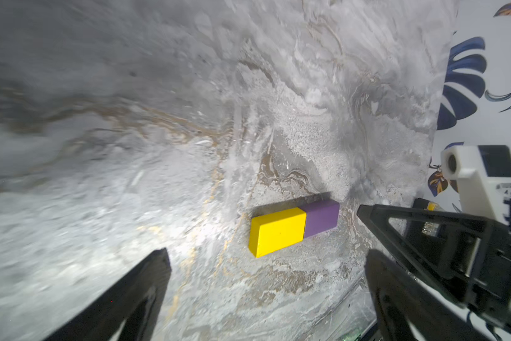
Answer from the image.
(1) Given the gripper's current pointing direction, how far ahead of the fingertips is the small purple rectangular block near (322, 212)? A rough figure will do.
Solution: About 11 cm.
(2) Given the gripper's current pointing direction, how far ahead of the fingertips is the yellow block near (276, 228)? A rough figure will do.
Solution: About 8 cm.
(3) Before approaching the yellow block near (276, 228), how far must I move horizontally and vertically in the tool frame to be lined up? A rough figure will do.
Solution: Right by 1 cm, then down by 6 cm.
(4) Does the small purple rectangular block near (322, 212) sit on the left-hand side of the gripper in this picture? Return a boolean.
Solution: False
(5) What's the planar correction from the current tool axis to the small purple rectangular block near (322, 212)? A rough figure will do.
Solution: Right by 6 cm, then down by 8 cm.
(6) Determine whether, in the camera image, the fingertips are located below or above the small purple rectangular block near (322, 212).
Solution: Below.
